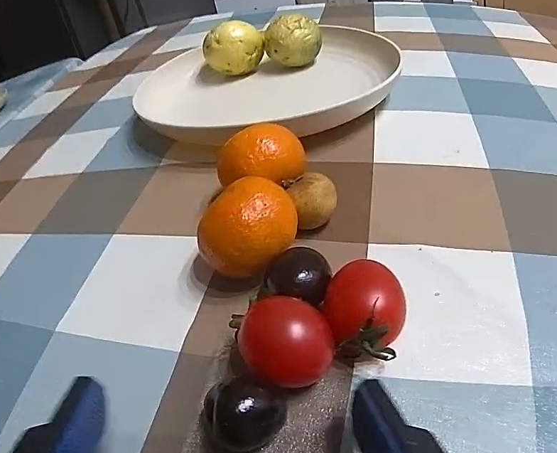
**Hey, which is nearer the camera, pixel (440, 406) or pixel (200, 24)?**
pixel (440, 406)

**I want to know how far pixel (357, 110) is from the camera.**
around 247mm

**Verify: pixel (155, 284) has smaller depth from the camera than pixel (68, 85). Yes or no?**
yes

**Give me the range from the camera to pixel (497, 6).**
around 1927mm

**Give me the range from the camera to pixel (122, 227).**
around 227mm

